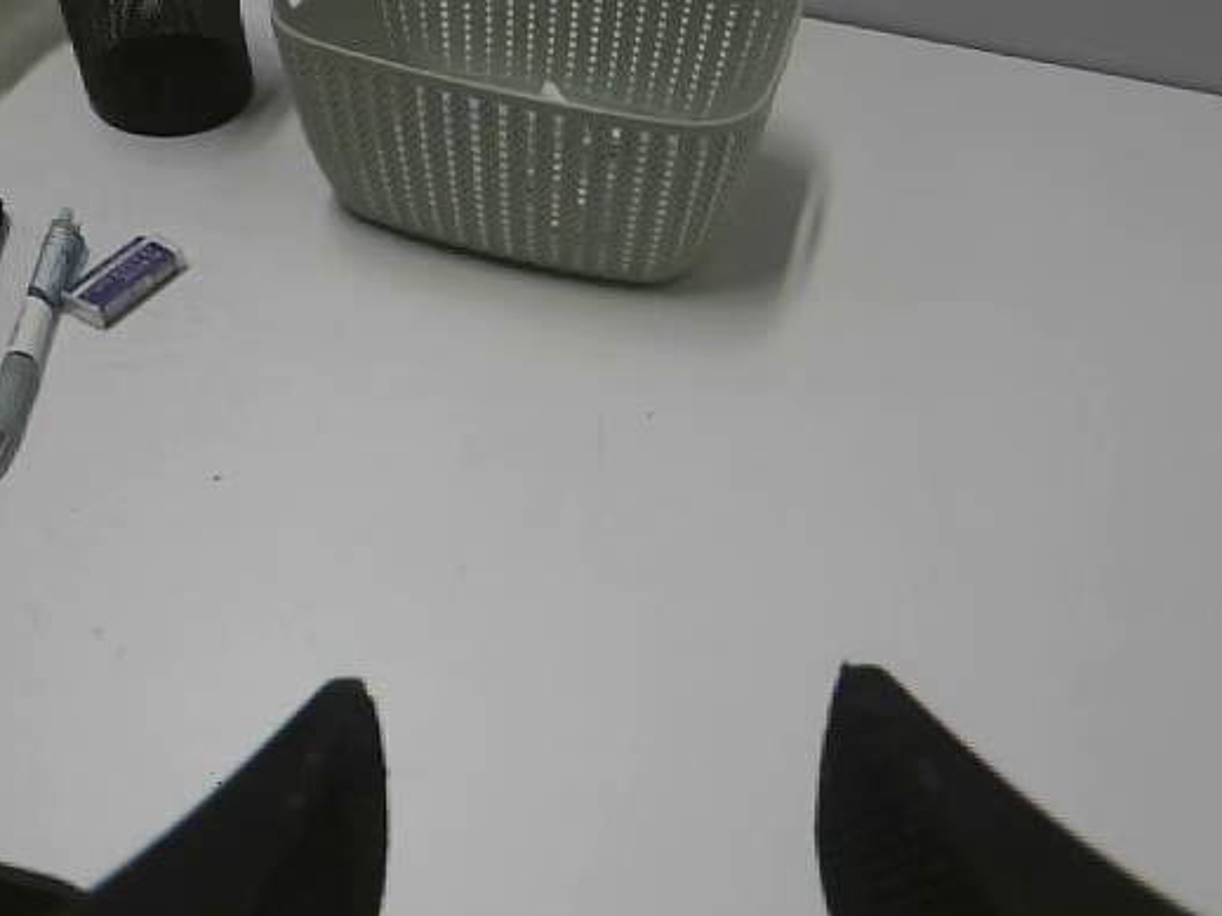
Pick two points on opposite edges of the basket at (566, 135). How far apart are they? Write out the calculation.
Real size ≈ 18.7 cm
Edge pixels: (309, 141), (756, 141)
Apparent size = 756 - 309 = 447 px
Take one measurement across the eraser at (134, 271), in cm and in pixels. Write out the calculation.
Real size ≈ 4.9 cm
Edge pixels: (78, 316), (170, 243)
Apparent size = sqrt((170 - 78)^2 + (316 - 243)^2) = 117 px
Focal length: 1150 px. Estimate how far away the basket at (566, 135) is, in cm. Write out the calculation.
Depth = focal length * real size / apparent size = 1150 * 18.7 / 447 = 48.1 cm
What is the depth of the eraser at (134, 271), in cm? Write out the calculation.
Depth = focal length * real size / apparent size = 1150 * 4.9 / 117 = 48.2 cm
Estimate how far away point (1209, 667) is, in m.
0.41
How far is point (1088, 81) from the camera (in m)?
0.64
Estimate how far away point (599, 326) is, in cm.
49.1
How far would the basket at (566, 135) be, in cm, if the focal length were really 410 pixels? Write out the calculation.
Depth = focal length * real size / apparent size = 410 * 18.7 / 447 = 17.2 cm
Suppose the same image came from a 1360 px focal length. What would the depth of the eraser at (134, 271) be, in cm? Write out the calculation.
Depth = focal length * real size / apparent size = 1360 * 4.9 / 117 = 57.0 cm
